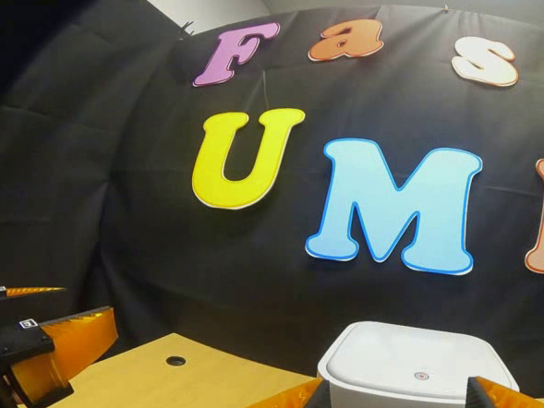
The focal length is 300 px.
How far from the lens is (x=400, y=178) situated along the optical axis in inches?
21.88

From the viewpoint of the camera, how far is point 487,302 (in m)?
0.443

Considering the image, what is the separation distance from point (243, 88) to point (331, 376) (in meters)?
0.844

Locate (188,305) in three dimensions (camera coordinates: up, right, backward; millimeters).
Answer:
(-290, -253, -762)

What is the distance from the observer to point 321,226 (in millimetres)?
605

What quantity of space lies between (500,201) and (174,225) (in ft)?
2.661

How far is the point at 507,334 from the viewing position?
415 millimetres

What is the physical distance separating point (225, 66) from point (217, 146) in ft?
1.166

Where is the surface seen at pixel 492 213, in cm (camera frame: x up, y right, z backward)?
(-0.6, 42.9, -46.1)

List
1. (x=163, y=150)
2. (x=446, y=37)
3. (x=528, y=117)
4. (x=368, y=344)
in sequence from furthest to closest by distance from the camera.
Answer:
(x=163, y=150)
(x=446, y=37)
(x=528, y=117)
(x=368, y=344)

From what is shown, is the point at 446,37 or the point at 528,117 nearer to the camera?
the point at 528,117

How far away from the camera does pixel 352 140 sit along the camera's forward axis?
617 millimetres

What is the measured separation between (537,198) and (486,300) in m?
0.282

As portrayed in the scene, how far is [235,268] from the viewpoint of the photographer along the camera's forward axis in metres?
0.709

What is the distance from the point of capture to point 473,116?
20.65 inches

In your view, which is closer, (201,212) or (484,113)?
(484,113)

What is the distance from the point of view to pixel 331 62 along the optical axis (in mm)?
731

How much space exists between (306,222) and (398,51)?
0.572 m

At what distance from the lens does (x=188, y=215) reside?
786 millimetres

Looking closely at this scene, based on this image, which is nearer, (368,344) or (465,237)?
(368,344)

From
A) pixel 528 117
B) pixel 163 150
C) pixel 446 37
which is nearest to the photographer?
pixel 528 117

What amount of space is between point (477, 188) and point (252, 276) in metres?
0.549

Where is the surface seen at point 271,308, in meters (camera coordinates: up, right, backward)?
(-0.273, -0.014, -0.658)
